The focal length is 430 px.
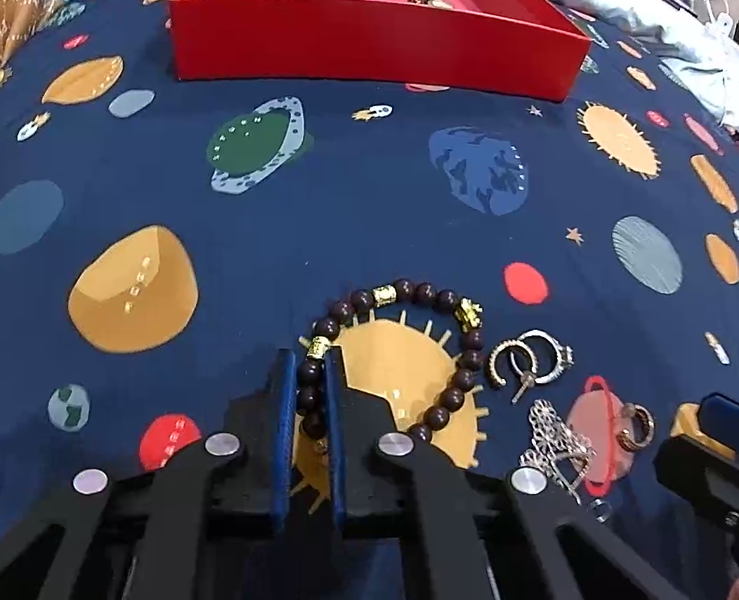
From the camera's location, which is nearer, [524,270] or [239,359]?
[239,359]

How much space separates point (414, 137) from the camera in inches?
7.64

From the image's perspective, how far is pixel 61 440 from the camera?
0.101 m

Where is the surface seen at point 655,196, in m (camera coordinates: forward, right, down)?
(0.216, 0.176, -0.055)

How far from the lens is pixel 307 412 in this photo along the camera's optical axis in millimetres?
123

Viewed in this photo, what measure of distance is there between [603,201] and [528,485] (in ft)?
0.595

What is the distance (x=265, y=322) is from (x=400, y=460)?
7.3 centimetres

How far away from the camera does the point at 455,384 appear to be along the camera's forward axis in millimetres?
136

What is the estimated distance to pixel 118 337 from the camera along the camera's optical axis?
122 mm

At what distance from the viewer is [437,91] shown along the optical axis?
21.9 centimetres

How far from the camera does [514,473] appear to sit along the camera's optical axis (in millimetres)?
75

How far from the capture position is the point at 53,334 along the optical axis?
0.381ft

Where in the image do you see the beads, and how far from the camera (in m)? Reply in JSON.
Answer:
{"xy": [421, 293], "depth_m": 0.150}

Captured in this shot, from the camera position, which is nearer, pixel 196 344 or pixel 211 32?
pixel 196 344

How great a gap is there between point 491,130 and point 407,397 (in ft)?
0.488

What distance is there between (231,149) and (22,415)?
0.135 m

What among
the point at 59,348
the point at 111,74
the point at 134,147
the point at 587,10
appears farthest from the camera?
the point at 587,10

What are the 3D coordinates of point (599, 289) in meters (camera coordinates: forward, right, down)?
(0.171, 0.102, -0.002)
